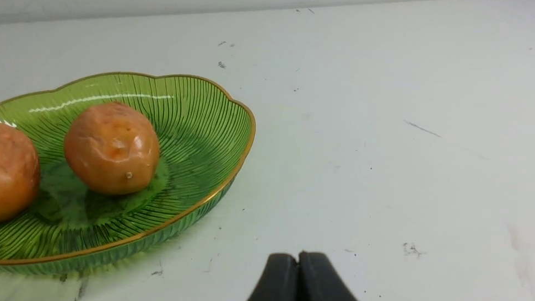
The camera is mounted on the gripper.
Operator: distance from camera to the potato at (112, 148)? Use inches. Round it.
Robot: About 14 in.
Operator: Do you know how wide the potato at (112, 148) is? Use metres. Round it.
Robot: 0.07 m, roughly.
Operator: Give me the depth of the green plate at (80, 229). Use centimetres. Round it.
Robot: Maybe 36 cm.
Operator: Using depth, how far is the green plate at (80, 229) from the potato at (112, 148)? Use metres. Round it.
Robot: My estimate is 0.06 m.
